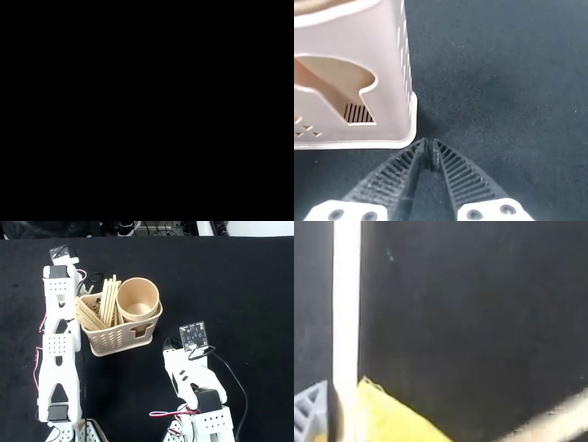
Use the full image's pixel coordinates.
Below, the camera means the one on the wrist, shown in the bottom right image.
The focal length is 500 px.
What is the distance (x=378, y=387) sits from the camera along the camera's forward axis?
141 mm

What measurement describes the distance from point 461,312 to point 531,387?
0.03 m

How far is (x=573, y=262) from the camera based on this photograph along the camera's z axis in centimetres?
14.0

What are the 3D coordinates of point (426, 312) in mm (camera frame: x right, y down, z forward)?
(-4, -5, 136)

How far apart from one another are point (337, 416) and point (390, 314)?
0.03 meters

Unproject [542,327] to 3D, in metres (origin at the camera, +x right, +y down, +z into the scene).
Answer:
(0.028, -0.001, 0.144)

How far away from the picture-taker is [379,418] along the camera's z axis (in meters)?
0.12

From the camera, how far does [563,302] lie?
143 mm

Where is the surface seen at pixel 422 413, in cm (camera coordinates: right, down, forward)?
(-0.5, 2.4, 14.6)

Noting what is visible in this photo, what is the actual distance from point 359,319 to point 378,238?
0.02 m

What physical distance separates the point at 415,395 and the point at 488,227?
0.05m

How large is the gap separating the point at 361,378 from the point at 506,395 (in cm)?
4.2

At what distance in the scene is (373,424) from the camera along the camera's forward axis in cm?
11.5

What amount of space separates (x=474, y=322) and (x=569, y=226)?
0.04m

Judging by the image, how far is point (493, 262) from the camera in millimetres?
136

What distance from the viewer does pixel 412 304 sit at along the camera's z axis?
135 mm

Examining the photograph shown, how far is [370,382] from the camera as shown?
13.9 centimetres

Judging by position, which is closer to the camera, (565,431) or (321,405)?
(321,405)

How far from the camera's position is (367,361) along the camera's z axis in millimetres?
138
